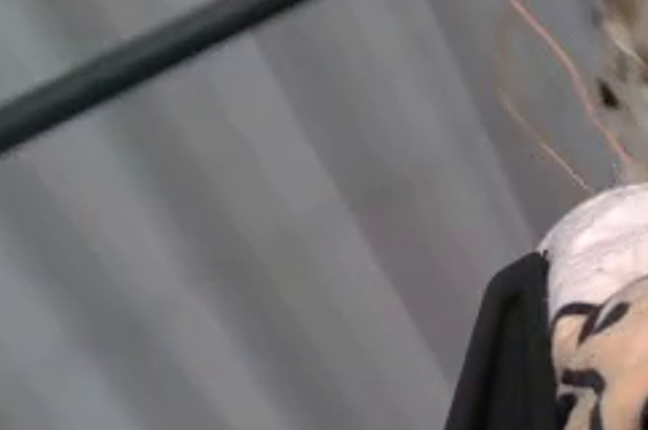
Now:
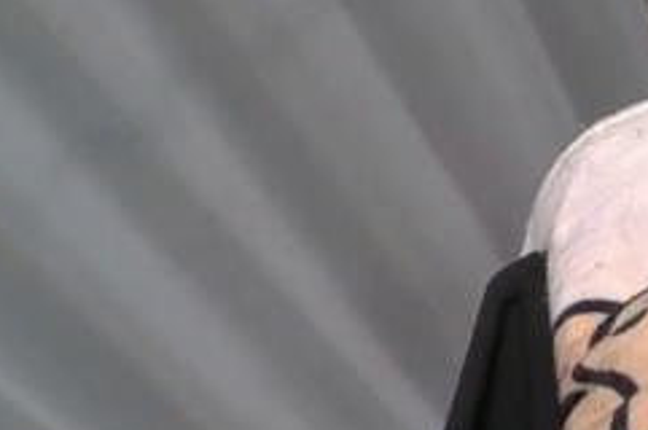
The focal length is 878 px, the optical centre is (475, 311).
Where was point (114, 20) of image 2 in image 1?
[140, 220]
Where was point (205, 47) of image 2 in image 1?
[223, 249]
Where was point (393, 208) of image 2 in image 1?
[391, 411]
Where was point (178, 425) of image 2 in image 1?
out of view
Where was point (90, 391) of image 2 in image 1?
out of view
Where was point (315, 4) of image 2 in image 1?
[332, 216]
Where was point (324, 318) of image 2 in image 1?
out of view
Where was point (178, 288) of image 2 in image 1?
out of view
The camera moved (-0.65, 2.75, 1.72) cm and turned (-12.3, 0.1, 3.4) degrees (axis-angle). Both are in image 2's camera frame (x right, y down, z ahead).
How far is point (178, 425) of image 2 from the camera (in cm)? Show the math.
Match in image 1: out of view, so can't triangulate
Depth ≈ 134.2 cm
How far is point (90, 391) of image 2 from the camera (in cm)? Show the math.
Match in image 1: out of view, so can't triangulate
Depth ≈ 125.8 cm
